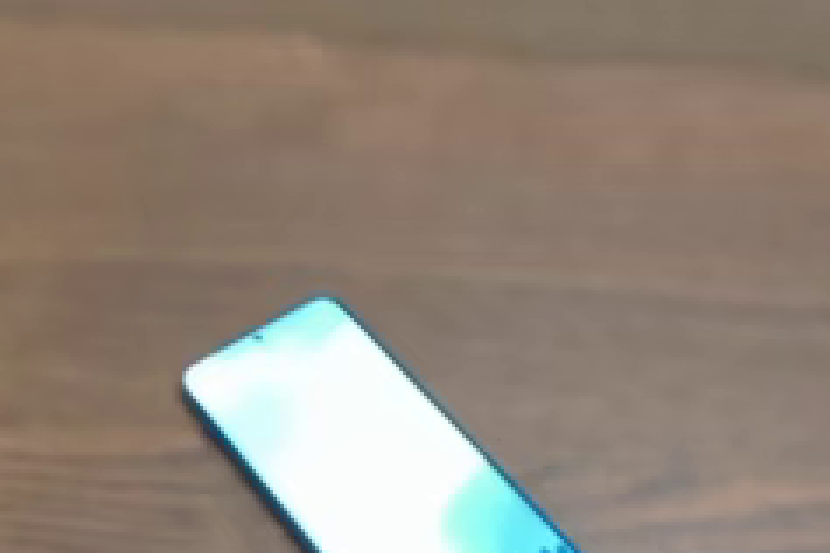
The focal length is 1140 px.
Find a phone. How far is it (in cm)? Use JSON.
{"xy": [429, 533], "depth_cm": 40.0}
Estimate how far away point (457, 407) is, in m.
0.444
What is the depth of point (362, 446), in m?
0.421
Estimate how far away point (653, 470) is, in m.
0.427
